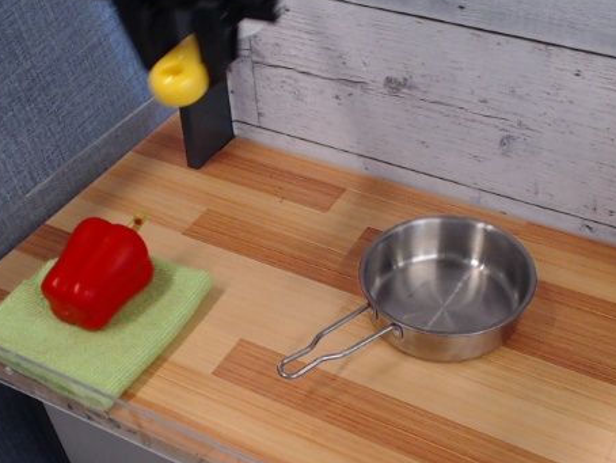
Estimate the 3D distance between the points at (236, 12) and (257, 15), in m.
0.010
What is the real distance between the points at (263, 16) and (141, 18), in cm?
6.1
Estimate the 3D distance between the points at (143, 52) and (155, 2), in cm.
2.7
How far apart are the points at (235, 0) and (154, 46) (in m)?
0.057
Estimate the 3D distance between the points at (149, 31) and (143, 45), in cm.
0.7
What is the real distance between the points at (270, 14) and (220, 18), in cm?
2.3
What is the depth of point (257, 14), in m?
0.385
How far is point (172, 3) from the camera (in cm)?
39.3
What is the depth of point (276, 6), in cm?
38.6
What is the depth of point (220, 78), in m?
0.414
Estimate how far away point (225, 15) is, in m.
0.386
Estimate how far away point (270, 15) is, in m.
0.383
